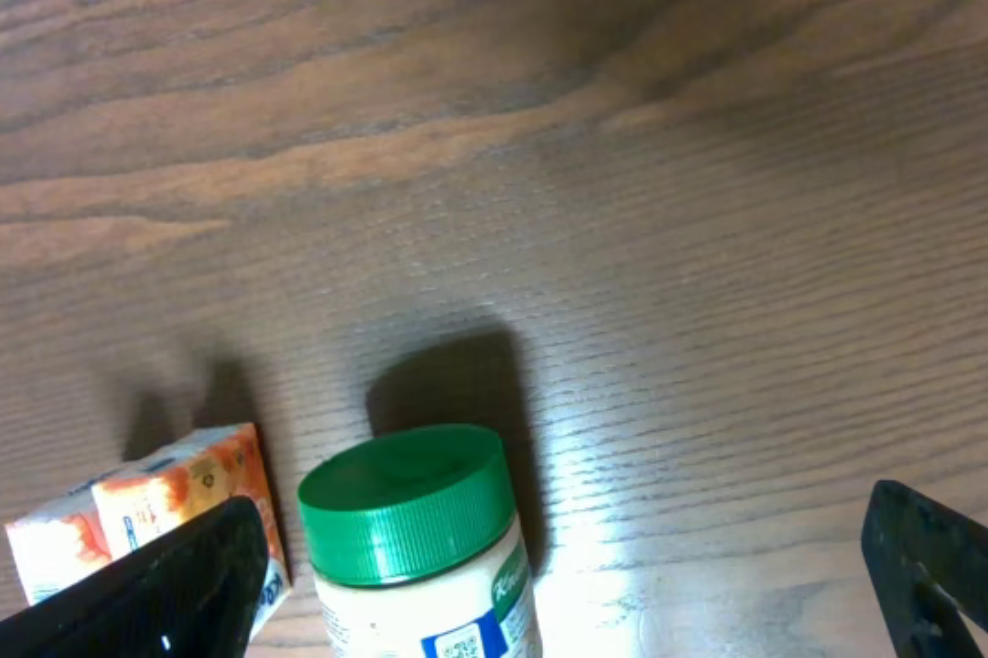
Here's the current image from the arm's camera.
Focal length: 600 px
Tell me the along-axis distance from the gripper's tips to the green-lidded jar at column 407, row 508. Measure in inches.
2.0 inches

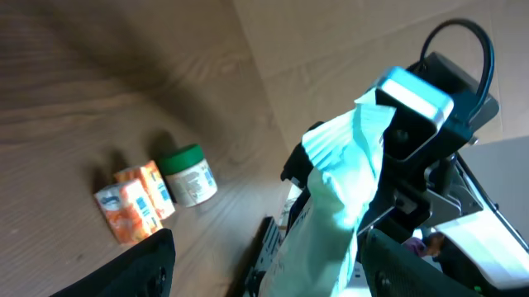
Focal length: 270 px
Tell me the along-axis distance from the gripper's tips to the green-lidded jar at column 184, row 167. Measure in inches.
10.6 inches

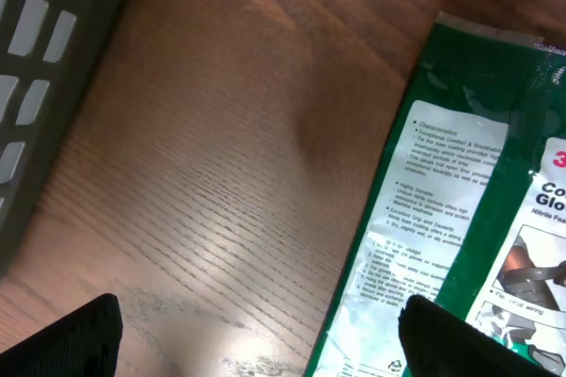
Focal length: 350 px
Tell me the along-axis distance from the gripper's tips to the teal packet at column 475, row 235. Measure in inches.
3.4 inches

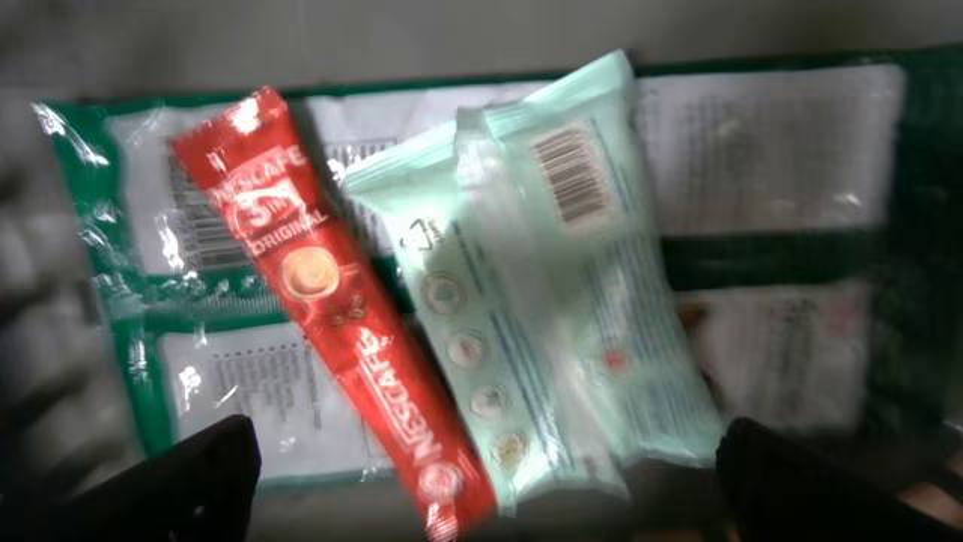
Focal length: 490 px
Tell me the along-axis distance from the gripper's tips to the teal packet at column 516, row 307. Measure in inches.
2.5 inches

